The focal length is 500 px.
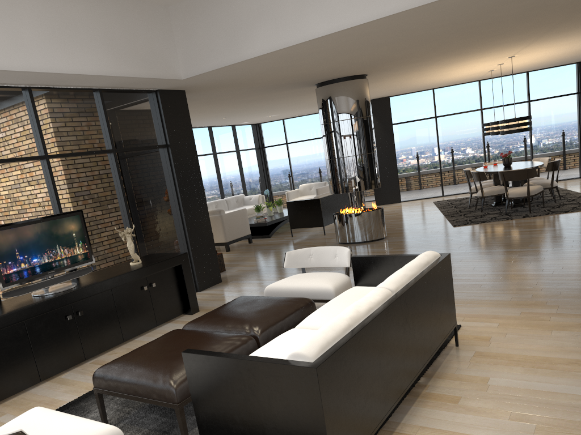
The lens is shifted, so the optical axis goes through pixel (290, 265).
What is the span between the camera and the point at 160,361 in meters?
3.26

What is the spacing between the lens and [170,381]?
3.00 meters

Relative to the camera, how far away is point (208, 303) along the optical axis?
250 inches

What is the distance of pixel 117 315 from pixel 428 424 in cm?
346

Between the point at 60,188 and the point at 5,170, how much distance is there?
0.58 m

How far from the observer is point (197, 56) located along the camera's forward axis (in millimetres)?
5834

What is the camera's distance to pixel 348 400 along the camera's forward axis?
2361mm

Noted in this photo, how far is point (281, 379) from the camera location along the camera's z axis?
7.38 ft

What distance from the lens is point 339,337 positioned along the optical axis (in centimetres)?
239

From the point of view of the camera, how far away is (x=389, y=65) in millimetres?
7570

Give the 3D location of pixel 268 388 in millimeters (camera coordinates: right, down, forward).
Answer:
(-103, 566, 2304)

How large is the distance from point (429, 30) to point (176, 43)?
291cm

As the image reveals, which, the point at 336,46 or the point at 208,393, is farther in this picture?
the point at 336,46

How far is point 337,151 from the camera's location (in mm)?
8358

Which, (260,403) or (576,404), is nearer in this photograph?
(260,403)

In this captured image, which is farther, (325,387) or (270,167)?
(270,167)

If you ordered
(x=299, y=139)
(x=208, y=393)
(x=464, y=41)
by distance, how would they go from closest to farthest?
(x=208, y=393) < (x=464, y=41) < (x=299, y=139)

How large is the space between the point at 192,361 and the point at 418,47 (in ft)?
18.3

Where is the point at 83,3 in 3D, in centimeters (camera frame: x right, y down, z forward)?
(-205, -259, 494)

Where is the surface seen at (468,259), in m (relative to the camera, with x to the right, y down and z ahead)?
(2.29, -0.08, 6.46)

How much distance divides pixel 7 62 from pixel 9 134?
0.86 m

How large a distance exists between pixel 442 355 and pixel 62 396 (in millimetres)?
3088

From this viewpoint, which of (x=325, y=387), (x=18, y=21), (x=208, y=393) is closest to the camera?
(x=325, y=387)
